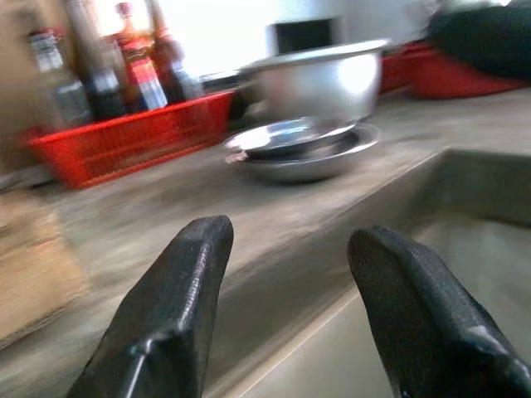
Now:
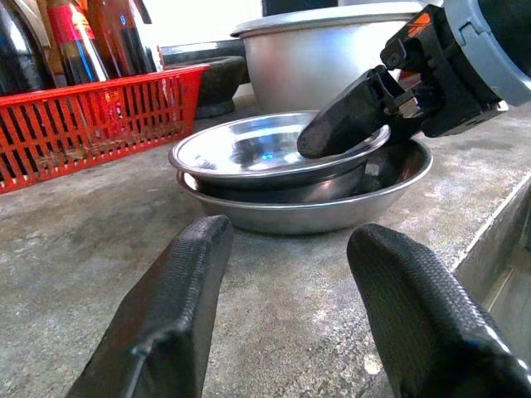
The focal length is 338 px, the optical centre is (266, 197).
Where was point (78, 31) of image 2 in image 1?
[150, 74]
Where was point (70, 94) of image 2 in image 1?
[145, 117]
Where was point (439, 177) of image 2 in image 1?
[377, 158]
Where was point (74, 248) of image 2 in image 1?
[161, 203]
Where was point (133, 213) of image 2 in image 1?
[190, 186]
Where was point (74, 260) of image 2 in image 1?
[163, 207]
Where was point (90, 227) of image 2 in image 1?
[167, 194]
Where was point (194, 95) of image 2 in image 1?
[223, 113]
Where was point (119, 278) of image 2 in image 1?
[190, 211]
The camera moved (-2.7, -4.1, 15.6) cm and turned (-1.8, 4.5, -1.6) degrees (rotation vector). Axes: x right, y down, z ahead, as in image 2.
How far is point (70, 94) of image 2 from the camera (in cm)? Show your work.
In image 1: (145, 117)
Lens distortion: small
With the camera's turn undone = (145, 117) rotated by (1.8, -4.5, 1.6) degrees = (116, 99)
Parallax in x = 116 - 70 = 46 px
Pixels from centre = 116 - 266 = -150 px
Depth = (focal length × move right - pixels from centre × move ahead) / parallax = (338 × (-2.7) - (-150) × 15.6) / 46 = (-912.6 - (-2340)) / 46 = 1427.4 / 46 = 31.0 cm
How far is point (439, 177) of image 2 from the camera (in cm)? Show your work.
In image 1: (377, 158)
Lens distortion: small
With the camera's turn undone = (377, 158) rotated by (1.8, -4.5, 1.6) degrees = (350, 151)
Parallax in x = 350 - 439 = -89 px
Pixels from centre = 350 - 266 = 84 px
Depth = (focal length × move right - pixels from centre × move ahead) / parallax = (338 × (-2.7) - 84 × 15.6) / (-89) = (-912.6 - 1310.4) / (-89) = -2223 / (-89) = 25.0 cm
